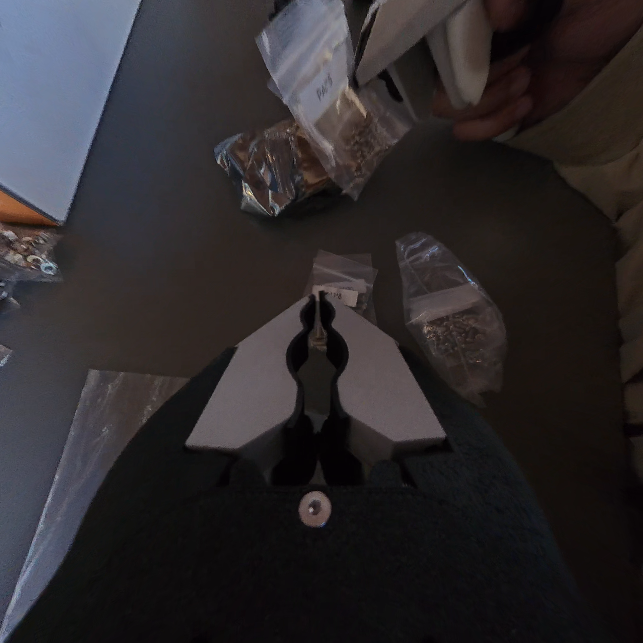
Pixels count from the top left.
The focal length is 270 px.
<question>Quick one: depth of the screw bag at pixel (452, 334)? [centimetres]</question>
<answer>17.0cm</answer>
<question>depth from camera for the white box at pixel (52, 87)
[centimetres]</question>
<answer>17.1cm</answer>
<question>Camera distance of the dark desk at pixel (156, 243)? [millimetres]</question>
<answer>188mm</answer>
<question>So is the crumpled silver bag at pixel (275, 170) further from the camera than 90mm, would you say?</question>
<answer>yes</answer>
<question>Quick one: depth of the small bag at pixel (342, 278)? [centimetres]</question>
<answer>18.8cm</answer>
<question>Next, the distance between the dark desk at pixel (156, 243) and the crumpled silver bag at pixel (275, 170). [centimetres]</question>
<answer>9.6cm</answer>
